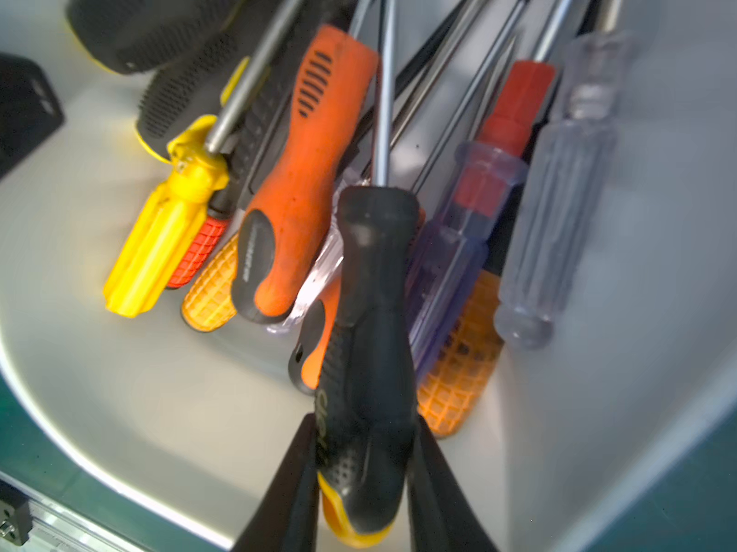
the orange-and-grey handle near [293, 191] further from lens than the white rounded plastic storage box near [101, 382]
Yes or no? no
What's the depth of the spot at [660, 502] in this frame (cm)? 14.4 centimeters, roughly.
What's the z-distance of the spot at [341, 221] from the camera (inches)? The camera is 3.0 inches from the spot at [341, 221].
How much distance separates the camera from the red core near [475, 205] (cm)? The red core near [475, 205] sits about 9.4 centimeters away.
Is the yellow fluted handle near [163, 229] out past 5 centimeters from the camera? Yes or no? yes
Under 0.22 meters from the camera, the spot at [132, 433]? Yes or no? yes
